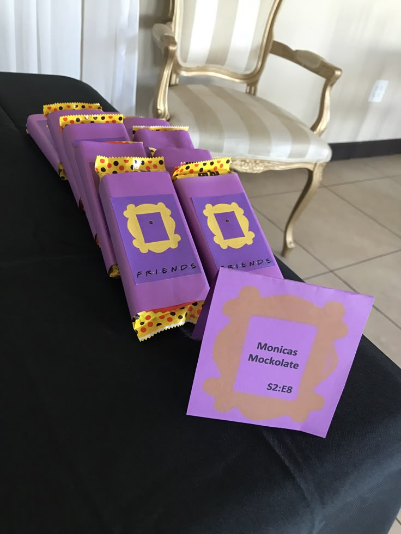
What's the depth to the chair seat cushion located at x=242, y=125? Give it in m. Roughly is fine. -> 2.32m.
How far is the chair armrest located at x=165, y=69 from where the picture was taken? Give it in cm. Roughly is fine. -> 225cm.
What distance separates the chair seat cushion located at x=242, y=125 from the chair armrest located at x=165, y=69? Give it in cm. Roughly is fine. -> 29cm.
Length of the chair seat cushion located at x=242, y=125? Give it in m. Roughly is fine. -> 0.55m.
